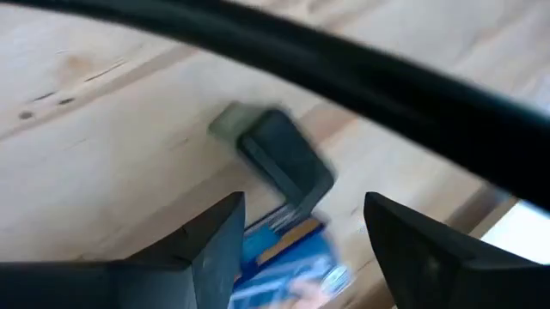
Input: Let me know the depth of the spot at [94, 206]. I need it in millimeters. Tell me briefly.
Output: Somewhere near 183 millimetres.
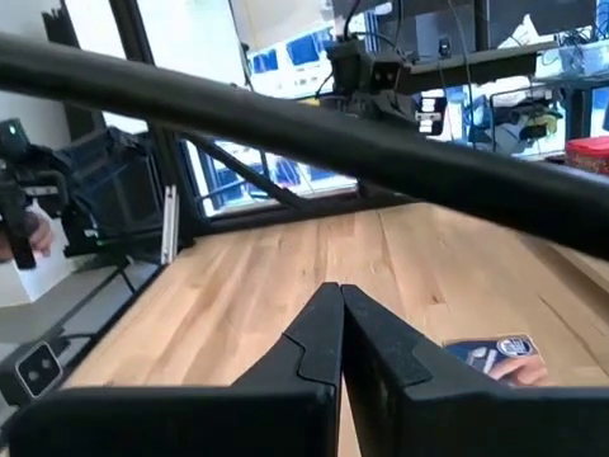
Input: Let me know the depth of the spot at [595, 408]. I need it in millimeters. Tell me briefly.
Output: Somewhere near 34 millimetres.
